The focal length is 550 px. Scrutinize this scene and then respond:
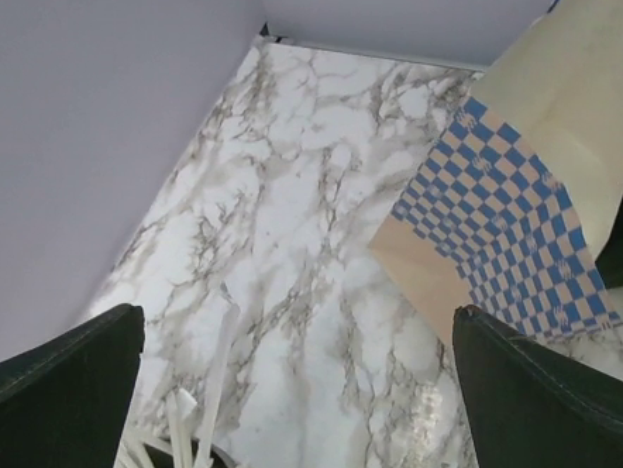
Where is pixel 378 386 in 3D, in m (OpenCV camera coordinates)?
(0.066, 0.151, 0.539)

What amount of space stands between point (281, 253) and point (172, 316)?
0.467 feet

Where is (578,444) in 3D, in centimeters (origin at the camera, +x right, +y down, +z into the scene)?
(3.9, 3.0, 7.8)

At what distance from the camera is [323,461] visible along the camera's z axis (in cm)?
51.2

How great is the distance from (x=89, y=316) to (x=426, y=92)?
1.666 ft

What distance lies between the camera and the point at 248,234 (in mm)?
664

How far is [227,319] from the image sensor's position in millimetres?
603

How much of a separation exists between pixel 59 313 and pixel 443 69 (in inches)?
22.51

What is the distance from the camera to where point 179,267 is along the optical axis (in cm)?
65.8

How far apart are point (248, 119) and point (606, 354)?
20.59 inches

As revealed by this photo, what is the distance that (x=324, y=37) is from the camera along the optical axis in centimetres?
86.4

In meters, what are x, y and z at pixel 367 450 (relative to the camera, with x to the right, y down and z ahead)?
(0.052, 0.203, 0.510)

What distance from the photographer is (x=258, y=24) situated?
0.863m

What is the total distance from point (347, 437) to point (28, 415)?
1.524 ft

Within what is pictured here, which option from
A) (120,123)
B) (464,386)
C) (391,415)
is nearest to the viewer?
(464,386)

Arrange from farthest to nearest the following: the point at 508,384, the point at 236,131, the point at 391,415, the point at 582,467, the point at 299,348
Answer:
the point at 236,131 → the point at 299,348 → the point at 391,415 → the point at 508,384 → the point at 582,467

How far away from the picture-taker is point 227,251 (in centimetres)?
65.7

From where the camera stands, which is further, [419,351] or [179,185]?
[179,185]

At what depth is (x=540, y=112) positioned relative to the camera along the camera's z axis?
0.387 meters

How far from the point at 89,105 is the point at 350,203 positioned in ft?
1.006

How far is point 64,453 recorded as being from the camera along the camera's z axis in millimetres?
104

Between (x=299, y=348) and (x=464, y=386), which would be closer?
(x=464, y=386)
